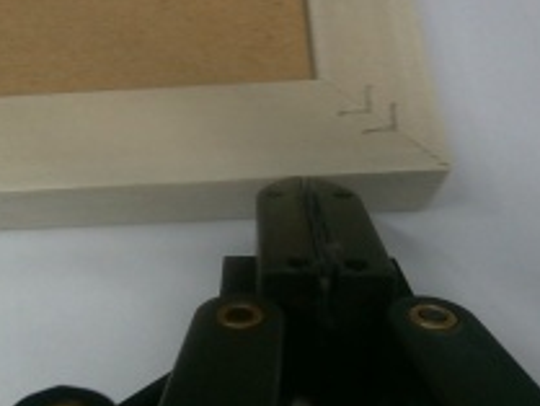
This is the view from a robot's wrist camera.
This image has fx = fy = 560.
Question: which is nearer, point (404,3) or point (298,386)
Answer: point (298,386)

Question: Distance of point (213,78) from the lens?
Answer: approx. 0.125m

Question: Along the viewing direction, how far away is point (406,166)?
Answer: approx. 0.110m

